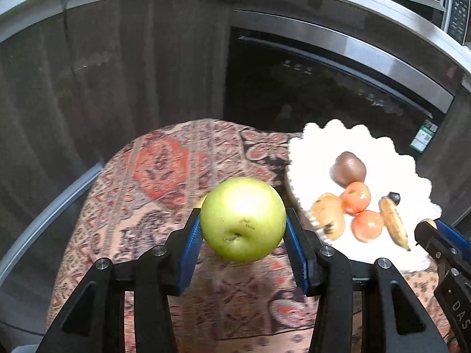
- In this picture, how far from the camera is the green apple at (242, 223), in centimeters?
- 8.9 centimeters.
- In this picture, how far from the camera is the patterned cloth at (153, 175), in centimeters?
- 28.4 centimeters.
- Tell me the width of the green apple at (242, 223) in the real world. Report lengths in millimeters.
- 44 millimeters.
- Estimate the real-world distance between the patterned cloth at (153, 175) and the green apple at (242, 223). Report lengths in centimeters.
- 23.7 centimeters.
